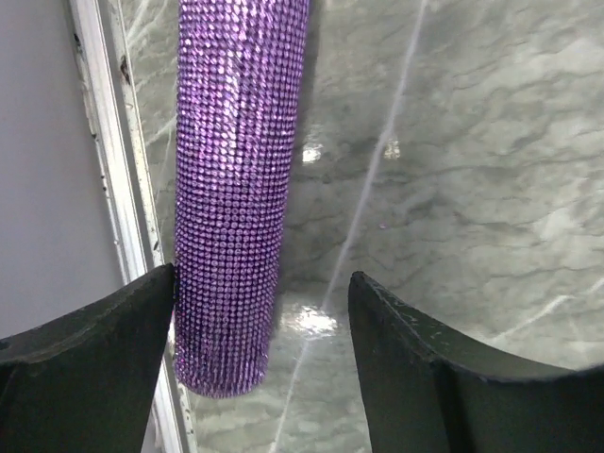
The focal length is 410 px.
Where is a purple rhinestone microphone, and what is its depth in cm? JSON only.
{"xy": [242, 35], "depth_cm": 11.6}
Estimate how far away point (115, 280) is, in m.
0.20
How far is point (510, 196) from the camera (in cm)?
14.8
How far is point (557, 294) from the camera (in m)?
0.15
